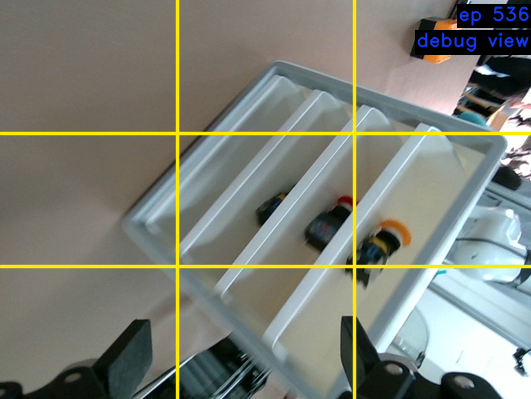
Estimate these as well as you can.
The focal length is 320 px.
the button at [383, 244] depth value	338 mm
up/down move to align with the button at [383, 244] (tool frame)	Up by 4 mm
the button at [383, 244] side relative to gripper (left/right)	Right
